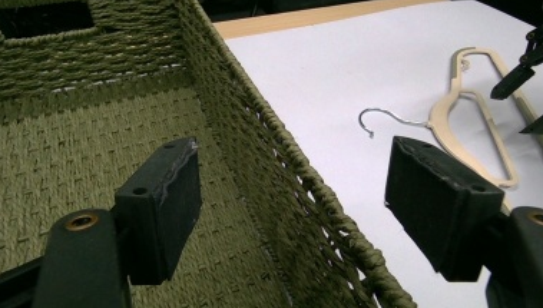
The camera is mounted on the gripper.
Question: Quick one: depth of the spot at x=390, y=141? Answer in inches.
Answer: Around 13.3 inches

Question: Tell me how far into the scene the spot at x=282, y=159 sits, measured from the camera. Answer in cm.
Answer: Around 16.7 centimetres

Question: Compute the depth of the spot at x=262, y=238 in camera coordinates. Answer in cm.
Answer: Around 24.5 centimetres

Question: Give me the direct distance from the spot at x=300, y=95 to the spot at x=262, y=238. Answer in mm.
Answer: Around 201 millimetres

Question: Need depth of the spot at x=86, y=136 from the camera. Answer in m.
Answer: Around 0.309 metres

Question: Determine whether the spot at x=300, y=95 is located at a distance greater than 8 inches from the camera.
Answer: Yep

